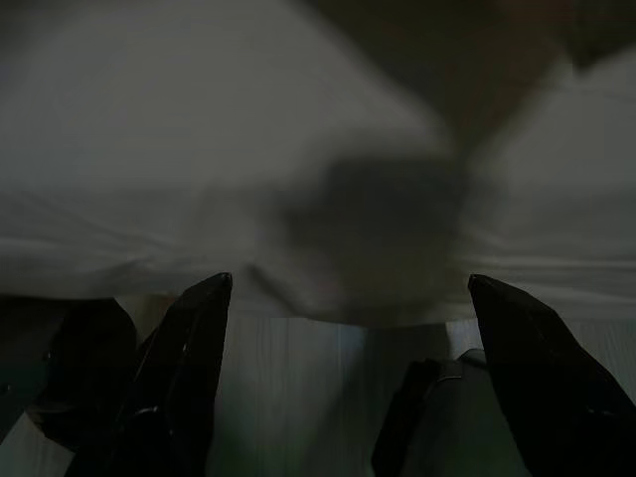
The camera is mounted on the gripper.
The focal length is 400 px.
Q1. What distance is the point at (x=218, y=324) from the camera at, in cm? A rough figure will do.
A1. About 10 cm

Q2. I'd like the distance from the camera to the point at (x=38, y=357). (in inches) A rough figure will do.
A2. About 12 in

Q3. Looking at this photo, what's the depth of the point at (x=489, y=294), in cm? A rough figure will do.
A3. About 10 cm

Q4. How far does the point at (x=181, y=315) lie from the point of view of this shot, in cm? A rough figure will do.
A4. About 8 cm

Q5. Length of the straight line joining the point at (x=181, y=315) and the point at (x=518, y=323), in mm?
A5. About 73 mm

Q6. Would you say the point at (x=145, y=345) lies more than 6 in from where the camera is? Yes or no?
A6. No

